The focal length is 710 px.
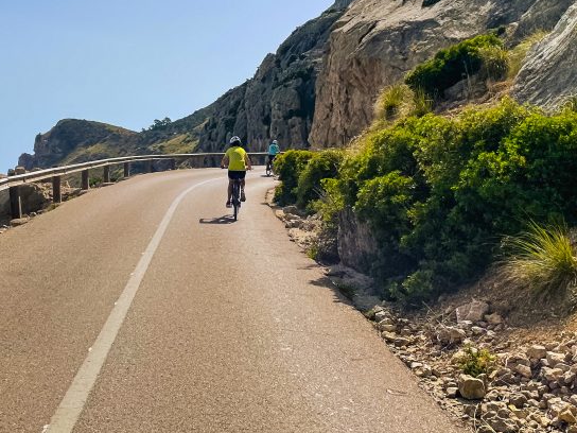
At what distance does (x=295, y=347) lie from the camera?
7.08 m

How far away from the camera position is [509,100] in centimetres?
967

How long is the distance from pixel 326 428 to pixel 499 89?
41.5 feet

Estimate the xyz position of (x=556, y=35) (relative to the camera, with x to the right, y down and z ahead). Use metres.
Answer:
(5.18, -3.52, 13.96)

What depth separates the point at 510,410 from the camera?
224 inches

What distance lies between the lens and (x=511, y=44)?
19656mm

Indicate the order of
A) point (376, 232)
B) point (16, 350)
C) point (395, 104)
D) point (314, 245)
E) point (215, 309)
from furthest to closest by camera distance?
point (395, 104), point (314, 245), point (376, 232), point (215, 309), point (16, 350)

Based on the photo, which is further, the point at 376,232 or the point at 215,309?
the point at 376,232

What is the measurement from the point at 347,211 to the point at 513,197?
4.00 metres

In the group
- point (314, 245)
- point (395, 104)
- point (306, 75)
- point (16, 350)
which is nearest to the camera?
point (16, 350)

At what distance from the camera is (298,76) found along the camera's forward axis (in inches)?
2853

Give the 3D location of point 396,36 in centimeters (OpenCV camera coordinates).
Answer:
(437, -736, 2894)

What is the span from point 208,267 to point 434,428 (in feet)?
20.4

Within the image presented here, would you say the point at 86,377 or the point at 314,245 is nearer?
the point at 86,377

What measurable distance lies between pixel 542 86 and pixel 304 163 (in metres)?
10.1

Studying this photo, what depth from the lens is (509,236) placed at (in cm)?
820

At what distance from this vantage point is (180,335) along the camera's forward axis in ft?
23.8

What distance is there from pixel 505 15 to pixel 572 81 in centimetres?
1511

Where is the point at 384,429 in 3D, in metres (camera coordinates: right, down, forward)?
(0.68, 1.53, 5.21)

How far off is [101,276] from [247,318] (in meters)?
3.14

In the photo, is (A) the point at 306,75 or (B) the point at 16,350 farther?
(A) the point at 306,75

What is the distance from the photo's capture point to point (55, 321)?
7728mm

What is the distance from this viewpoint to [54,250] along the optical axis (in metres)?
12.6
